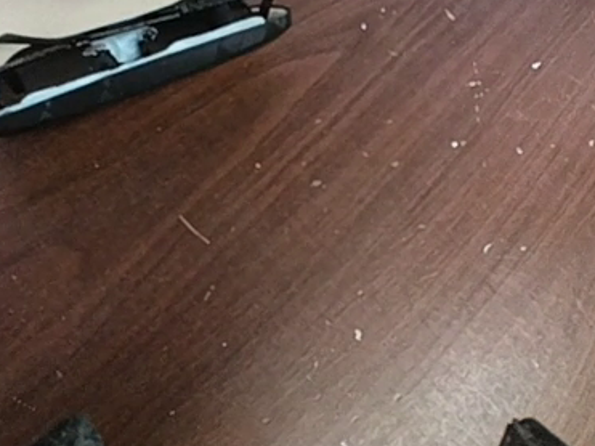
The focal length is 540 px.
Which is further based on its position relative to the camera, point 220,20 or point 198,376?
point 220,20

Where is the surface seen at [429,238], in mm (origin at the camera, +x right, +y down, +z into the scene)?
(66, 8, 267)

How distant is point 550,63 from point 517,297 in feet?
0.573

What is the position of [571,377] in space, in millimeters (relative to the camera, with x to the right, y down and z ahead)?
(145, 85, 255)

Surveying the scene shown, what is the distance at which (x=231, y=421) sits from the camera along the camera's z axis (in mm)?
218

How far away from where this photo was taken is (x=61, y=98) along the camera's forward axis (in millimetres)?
223

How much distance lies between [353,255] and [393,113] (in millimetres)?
87

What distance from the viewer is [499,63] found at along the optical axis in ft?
1.057

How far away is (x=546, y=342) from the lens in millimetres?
259

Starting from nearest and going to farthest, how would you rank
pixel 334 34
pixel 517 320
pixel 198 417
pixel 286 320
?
pixel 198 417 < pixel 286 320 < pixel 517 320 < pixel 334 34

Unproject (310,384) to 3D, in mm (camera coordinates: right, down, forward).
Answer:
(6, 71, 230)

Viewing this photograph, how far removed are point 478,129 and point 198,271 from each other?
0.178 metres

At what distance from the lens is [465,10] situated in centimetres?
33.4

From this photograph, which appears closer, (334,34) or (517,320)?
(517,320)

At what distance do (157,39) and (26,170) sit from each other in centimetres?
9.0

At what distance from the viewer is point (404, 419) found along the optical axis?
232 millimetres

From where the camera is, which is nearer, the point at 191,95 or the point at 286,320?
the point at 286,320

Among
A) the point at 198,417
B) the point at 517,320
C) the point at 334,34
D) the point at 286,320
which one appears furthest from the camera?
the point at 334,34

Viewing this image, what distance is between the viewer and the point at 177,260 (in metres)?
0.237

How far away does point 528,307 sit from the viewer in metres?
0.265

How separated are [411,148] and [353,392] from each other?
0.131m

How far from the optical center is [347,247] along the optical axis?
256mm

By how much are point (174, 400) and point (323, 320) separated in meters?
0.075
